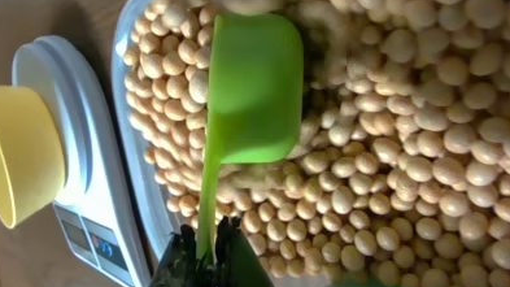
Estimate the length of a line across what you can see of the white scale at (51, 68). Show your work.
Physical size ≈ 21.6 cm
Opposite edges: (41, 38), (124, 286)
Size in pixels = √((124 - 41)² + (286 - 38)²) = 262 px
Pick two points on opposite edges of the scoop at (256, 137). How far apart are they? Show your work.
Physical size ≈ 2.4 cm
Opposite edges: (207, 134), (296, 140)
Size in pixels = √((296 - 207)² + (140 - 134)²) = 89 px
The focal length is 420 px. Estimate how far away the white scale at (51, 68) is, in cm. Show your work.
Distance = focal length × physical size / size in pixels = 420 × 21.6 / 262 = 34.6 cm
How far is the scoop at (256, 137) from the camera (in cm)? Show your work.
Distance = focal length × physical size / size in pixels = 420 × 2.4 / 89 = 11.3 cm
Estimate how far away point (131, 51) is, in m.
0.15
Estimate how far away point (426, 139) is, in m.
0.10
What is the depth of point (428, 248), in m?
0.11
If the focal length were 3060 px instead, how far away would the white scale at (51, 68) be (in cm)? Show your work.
Distance = focal length × physical size / size in pixels = 3060 × 21.6 / 262 = 252.3 cm
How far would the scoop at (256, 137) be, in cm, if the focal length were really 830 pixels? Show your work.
Distance = focal length × physical size / size in pixels = 830 × 2.4 / 89 = 22.4 cm
